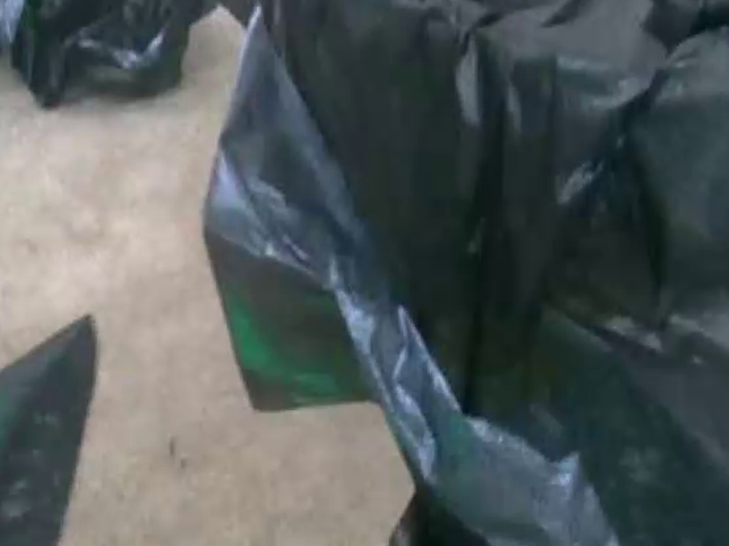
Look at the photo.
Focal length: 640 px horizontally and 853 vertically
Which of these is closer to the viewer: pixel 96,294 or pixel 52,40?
Pixel 96,294.
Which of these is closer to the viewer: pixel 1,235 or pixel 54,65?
Pixel 1,235.
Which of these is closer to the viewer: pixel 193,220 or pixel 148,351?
Pixel 148,351.
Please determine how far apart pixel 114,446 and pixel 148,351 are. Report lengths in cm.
8.8 cm.
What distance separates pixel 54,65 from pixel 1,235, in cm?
21.6 cm.
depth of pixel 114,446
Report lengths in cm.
51.5 cm.
